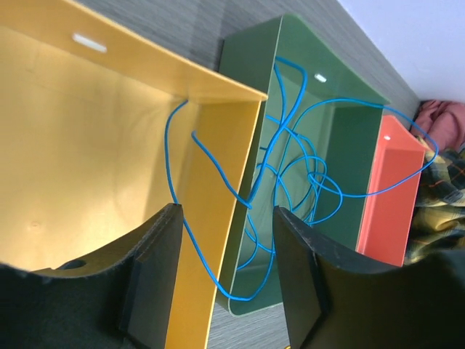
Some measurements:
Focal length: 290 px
- Of right or left, which half of the picture contains the part of the green tray at pixel (x=343, y=131)? Answer in JSON.
- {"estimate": "right"}
- Where, left or right, would the green tray at pixel (x=343, y=131) be in a left-right mirrored copy of the picture? Answer in JSON.
- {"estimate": "left"}
